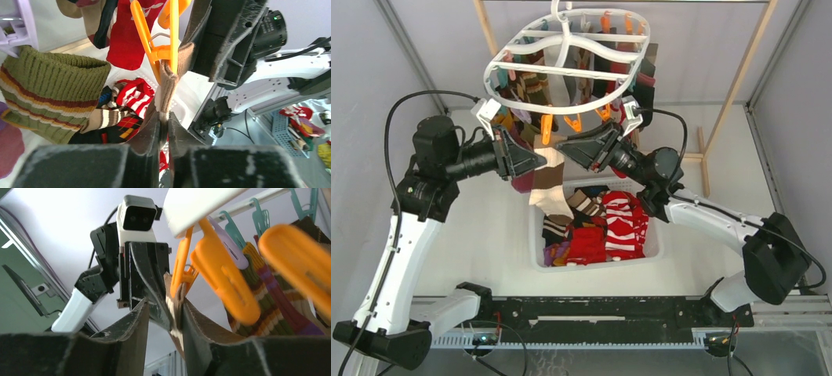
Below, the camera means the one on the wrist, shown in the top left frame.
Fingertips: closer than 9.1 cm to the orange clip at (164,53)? Yep
